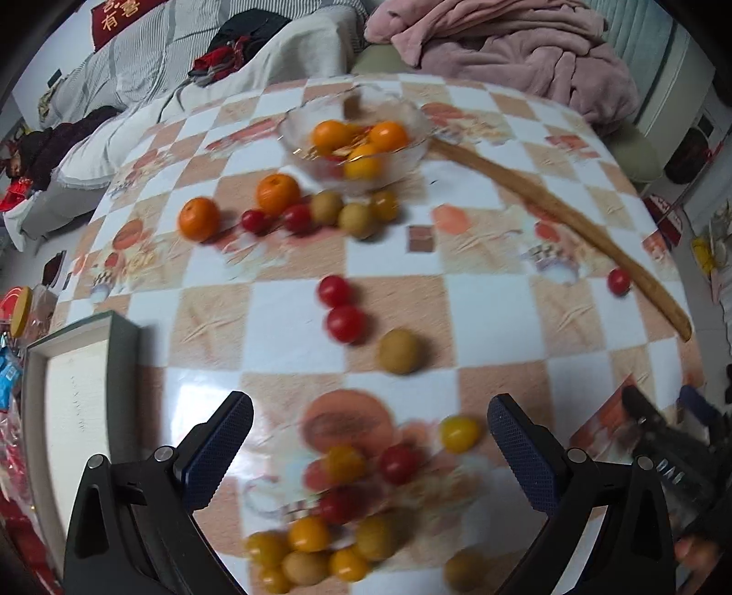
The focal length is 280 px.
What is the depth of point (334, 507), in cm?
11.8
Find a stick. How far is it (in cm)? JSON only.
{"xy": [595, 236], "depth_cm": 19.0}
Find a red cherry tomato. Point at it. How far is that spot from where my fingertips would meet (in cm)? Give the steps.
Where the fingertips would meet: at (368, 386), depth: about 13.1 cm
Red cherry tomato: at (344, 321), depth: about 15.6 cm
Ahead = object depth - fingertip depth = 15.6 - 13.1 = 2.5 cm
Right of the fingertips: about -1.3 cm
Down from the fingertips: about -3.0 cm
Total distance = sqrt(ahead^2 + right^2 + down^2) = sqrt(2.5^2 + (-1.3)^2 + (-3.0)^2) = 4.1 cm
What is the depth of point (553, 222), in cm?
20.6
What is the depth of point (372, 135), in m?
0.21
